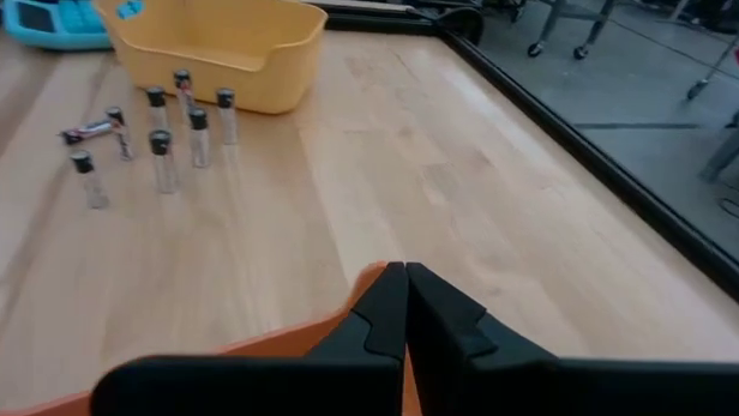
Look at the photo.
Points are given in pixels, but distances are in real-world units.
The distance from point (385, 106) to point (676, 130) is 110.4 inches.
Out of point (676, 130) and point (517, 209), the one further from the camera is point (676, 130).
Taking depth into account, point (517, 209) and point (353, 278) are 6.8 inches apart.
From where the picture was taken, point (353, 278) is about 10.2 inches away.
